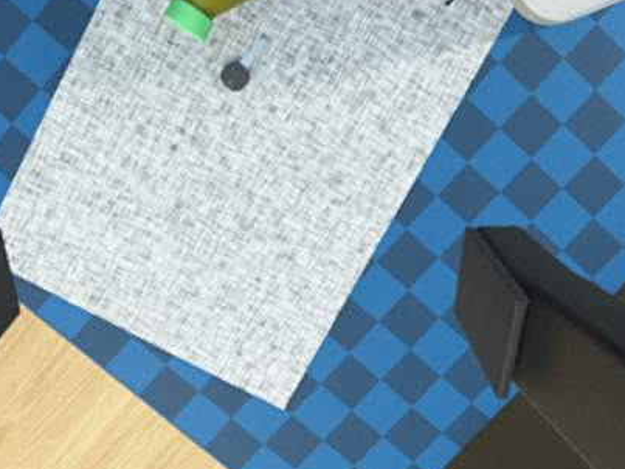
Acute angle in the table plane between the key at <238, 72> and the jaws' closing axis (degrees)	48
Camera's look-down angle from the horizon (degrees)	79
